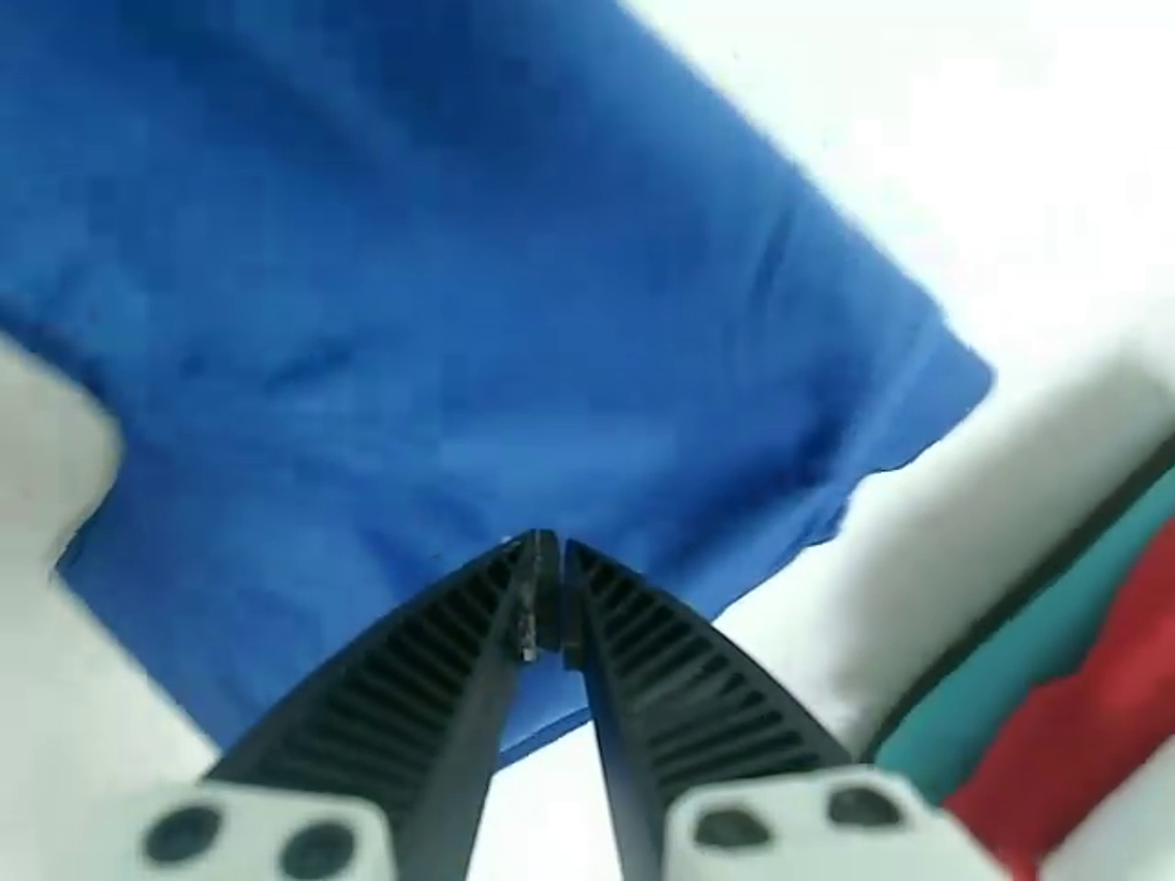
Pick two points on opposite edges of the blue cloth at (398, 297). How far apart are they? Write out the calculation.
Physical span ≈ 17.9 cm
Endpoints: (81, 382), (814, 187)
Apparent span = √((814 − 81)² + (382 − 187)²) = 758 px
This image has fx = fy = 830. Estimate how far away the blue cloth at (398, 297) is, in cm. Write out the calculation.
Depth = focal length × physical span / apparent span = 830 × 17.9 / 758 = 19.6 cm
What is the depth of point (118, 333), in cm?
19.6
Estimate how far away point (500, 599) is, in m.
0.115
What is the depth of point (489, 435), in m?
0.205
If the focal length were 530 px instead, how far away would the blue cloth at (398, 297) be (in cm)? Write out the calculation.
Depth = focal length × physical span / apparent span = 530 × 17.9 / 758 = 12.5 cm
